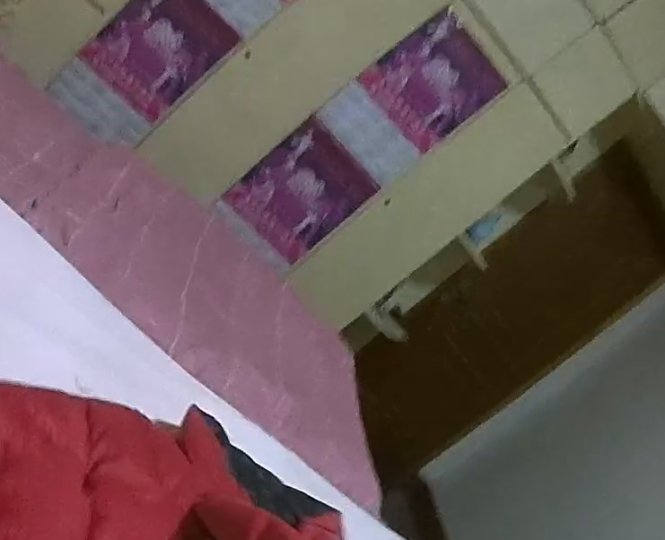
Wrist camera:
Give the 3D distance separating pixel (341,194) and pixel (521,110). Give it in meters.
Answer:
0.75 m
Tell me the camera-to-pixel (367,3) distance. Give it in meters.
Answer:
2.23 m
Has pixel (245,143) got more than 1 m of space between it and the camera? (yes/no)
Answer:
Yes
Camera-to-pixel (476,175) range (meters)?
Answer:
2.53 m
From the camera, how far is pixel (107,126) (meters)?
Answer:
2.27 m
